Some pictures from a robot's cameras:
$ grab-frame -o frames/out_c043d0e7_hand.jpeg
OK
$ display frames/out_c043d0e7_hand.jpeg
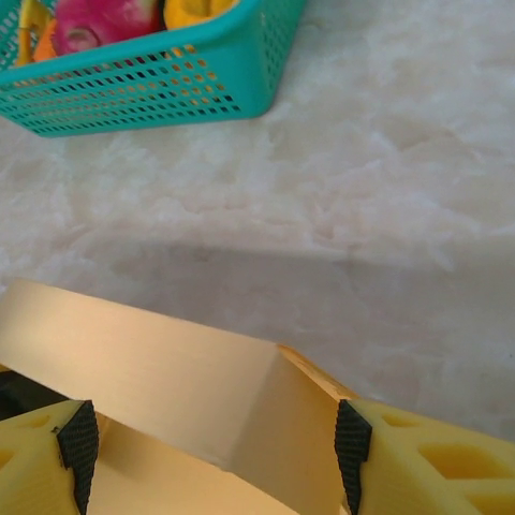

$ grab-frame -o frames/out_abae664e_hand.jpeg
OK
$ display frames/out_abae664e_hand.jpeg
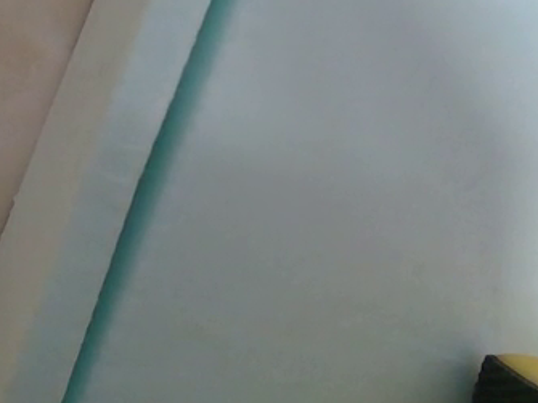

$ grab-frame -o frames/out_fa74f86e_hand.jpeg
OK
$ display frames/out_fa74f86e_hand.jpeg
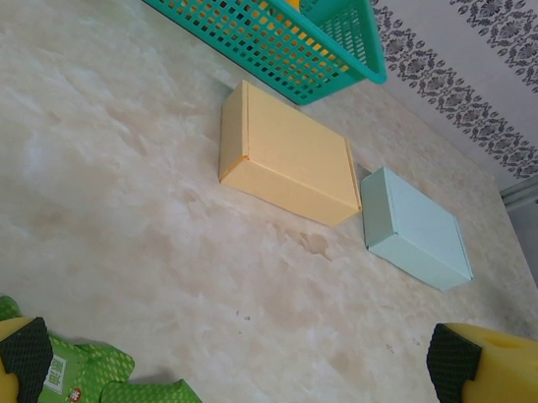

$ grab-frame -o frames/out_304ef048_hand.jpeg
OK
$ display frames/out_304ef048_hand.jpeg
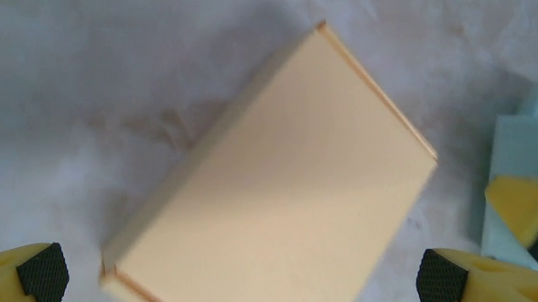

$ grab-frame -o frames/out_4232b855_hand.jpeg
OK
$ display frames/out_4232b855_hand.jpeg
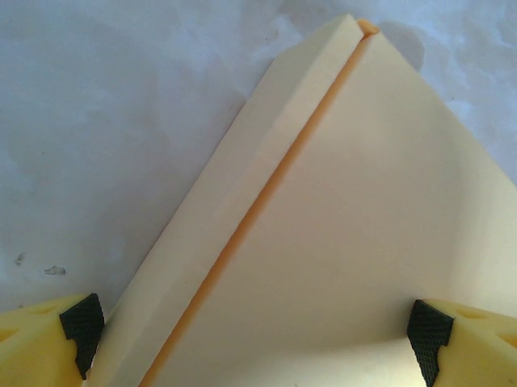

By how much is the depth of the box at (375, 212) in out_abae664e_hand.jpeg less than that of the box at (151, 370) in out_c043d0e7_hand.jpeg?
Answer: 4.9 cm
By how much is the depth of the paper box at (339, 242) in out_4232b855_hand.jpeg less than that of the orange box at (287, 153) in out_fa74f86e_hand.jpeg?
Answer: 29.7 cm
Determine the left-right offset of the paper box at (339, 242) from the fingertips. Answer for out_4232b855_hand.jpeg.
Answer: right 2.0 cm
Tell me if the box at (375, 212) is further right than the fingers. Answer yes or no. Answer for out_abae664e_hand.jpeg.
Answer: yes
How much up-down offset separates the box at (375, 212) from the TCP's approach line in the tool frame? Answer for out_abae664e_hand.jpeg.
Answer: up 2.7 cm
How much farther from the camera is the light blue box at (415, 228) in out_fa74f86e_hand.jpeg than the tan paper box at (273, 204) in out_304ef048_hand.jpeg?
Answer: 29.4 cm
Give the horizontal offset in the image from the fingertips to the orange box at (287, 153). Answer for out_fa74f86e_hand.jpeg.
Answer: right 4.6 cm
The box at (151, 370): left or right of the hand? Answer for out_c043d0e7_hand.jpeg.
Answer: left
